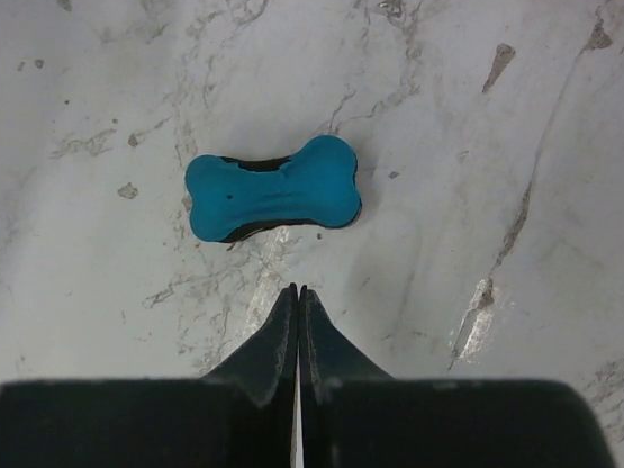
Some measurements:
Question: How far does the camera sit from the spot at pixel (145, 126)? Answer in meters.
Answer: 0.214 meters

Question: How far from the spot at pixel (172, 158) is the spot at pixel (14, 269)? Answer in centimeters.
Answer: 11.2 centimeters

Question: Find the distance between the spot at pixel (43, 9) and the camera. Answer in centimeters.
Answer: 22.6 centimeters

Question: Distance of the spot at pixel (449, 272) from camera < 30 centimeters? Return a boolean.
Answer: true

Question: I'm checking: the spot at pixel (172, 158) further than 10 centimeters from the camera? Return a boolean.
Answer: true

